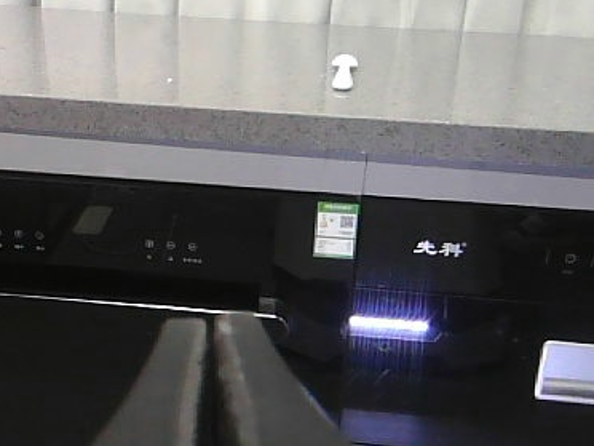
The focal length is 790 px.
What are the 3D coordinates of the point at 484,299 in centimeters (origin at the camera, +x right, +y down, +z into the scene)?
(20.1, 8.2, 90.8)

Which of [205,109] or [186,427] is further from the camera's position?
[205,109]

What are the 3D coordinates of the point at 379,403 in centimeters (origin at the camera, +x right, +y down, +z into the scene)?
(9.2, 20.8, 96.0)

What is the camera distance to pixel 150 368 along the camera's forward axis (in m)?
0.100

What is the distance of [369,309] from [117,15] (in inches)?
29.46

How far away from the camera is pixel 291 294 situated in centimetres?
90.6

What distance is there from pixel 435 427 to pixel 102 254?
1.421 ft

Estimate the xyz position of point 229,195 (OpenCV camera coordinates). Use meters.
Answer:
(-0.074, -0.029, 0.860)

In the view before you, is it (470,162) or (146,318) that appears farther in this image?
(146,318)

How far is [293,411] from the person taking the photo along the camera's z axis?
0.091m

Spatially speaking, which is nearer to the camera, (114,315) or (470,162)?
(470,162)

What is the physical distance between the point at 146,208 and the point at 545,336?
0.458 m

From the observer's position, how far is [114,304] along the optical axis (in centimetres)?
88.9

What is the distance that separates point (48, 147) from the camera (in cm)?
83.5

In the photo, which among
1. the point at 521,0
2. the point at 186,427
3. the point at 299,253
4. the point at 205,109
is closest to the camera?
the point at 186,427

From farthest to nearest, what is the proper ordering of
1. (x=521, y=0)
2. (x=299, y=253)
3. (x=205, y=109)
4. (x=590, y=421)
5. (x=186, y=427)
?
1. (x=521, y=0)
2. (x=590, y=421)
3. (x=299, y=253)
4. (x=205, y=109)
5. (x=186, y=427)

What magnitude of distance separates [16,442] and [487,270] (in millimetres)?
596

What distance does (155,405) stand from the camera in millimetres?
91

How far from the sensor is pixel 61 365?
0.934 metres

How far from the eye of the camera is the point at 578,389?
951mm

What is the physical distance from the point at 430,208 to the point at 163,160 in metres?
0.287

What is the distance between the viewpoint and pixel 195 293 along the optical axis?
905 mm

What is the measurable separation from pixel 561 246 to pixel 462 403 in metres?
0.215
